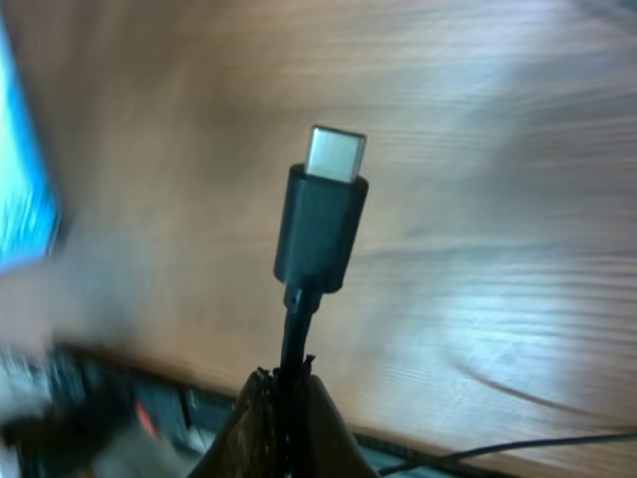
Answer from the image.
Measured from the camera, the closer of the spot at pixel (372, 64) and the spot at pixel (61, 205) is the spot at pixel (372, 64).
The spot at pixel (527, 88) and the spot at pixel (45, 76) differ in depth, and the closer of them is the spot at pixel (527, 88).
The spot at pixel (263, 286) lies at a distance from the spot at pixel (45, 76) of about 299 mm.
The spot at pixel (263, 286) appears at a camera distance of 389 mm.
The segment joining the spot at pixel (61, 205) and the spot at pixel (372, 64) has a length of 384 mm.
